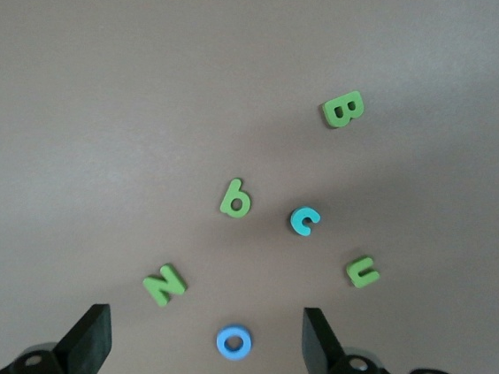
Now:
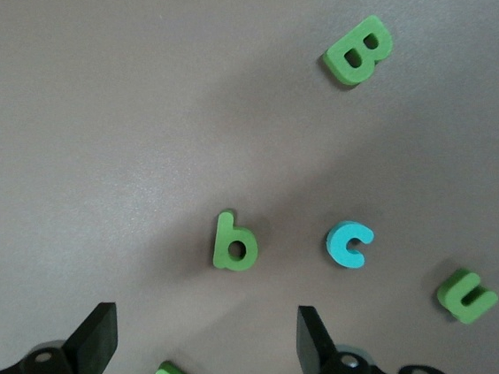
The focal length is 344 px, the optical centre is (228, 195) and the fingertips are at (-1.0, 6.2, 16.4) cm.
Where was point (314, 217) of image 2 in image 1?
[288, 198]
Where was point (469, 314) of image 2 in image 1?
[360, 282]
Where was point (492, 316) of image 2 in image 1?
[373, 288]
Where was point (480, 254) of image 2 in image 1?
[377, 249]
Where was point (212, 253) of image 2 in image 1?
[221, 202]
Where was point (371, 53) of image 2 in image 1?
[349, 112]
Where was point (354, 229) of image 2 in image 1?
[309, 212]
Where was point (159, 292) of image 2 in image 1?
[179, 217]
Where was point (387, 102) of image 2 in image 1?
[351, 142]
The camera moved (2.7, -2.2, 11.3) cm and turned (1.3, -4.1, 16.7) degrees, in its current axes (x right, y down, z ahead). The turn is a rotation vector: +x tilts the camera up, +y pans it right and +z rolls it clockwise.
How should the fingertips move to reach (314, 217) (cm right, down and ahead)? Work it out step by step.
Match in image 1: (288, 198)
Lens distortion: small
With the camera's turn undone = (288, 198) rotated by (-1.3, 4.1, -16.7) degrees = (313, 185)
Parallax in y = 185 - 217 = -32 px
Pixels from centre = 185 - 195 = -10 px
Depth = (focal length * move down - pixels from centre * move ahead) / parallax = (344 * (-2.2) - (-10) * 11.3) / (-32) = (-756.8 - (-113)) / (-32) = -643.8 / (-32) = 20.1 cm
Right of the camera = (x - centre x) * depth / focal length = (314 - 228) * 20.1 / 344 = 5.0 cm
Down from the camera = (y - centre y) * depth / focal length = (217 - 195) * 20.1 / 344 = 1.3 cm
From the fingertips = (right, down, depth) - fingertips = (5.0, 1.3, 20.1) - (-1.0, 6.2, 16.4) = (6.0, -4.9, 3.7) cm
Would the fingertips close on that exact spot? no
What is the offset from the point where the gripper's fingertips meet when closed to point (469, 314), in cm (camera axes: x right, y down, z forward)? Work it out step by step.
Match in image 1: (360, 282)
Lens distortion: small
With the camera's turn undone = (360, 282) rotated by (-1.3, 4.1, -16.7) degrees = (411, 246)
Parallax in y = 246 - 314 = -68 px
Pixels from centre = 246 - 195 = 51 px
Depth = (focal length * move down - pixels from centre * move ahead) / parallax = (344 * (-2.2) - 51 * 11.3) / (-68) = (-756.8 - 576.3) / (-68) = -1333.1 / (-68) = 19.6 cm
Right of the camera ≈ 13.9 cm
Down from the camera ≈ 6.8 cm
From the fingertips = (right, down, depth) - fingertips = (13.9, 6.8, 19.6) - (-1.0, 6.2, 16.4) = (14.9, 0.6, 3.2) cm
Would the fingertips close on that exact spot? no
